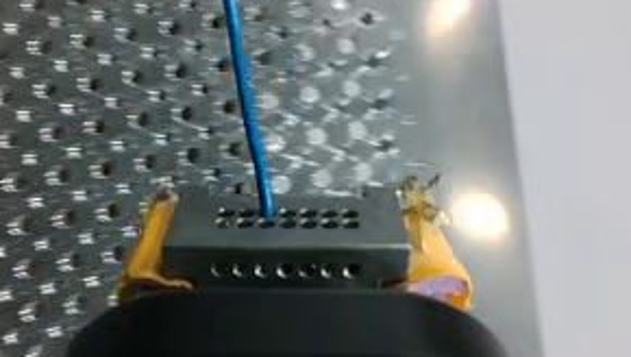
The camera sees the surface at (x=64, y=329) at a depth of 30.8 cm.
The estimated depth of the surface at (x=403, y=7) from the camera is 32.2 cm.
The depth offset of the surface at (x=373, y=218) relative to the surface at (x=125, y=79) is -19.6 cm.
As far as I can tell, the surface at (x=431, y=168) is 32.5 cm from the camera.
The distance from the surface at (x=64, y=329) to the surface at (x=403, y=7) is 22.5 cm.
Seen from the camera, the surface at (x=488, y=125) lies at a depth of 32.8 cm.
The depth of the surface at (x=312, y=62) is 31.7 cm.
